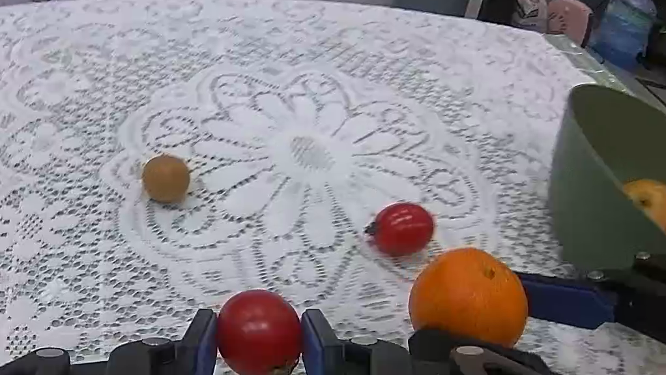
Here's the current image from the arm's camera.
Taking error as where the robot ended minus where it should be, in image x increasing rightward: if it should be at the small round brown fruit located at (x=165, y=175) but ended at the small red tomato located at (x=401, y=231), is the error negative or positive?
positive
Shifting my gaze from the small red tomato located at (x=401, y=231) to the small round brown fruit located at (x=165, y=175) in this shot, do my eyes move right or left?
left
Would the part of the green bowl located at (x=614, y=139) be in the half of this photo touching the neighbouring image if the neighbour went on the left?
no
